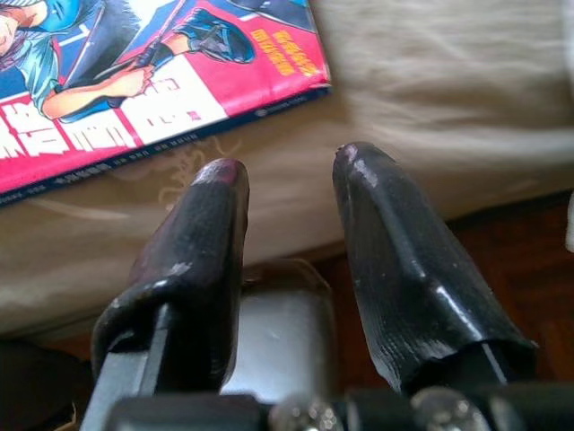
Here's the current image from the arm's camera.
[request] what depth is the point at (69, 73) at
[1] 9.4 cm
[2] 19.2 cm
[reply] 2
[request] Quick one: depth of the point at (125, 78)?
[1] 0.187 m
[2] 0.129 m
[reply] 1
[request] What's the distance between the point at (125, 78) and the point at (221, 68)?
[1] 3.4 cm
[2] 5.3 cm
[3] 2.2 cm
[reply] 2
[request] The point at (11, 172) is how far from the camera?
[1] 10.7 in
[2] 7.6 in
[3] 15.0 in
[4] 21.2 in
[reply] 2
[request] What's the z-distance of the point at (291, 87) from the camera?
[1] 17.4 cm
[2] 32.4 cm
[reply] 1
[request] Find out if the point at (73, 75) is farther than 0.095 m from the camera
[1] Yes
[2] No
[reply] 1
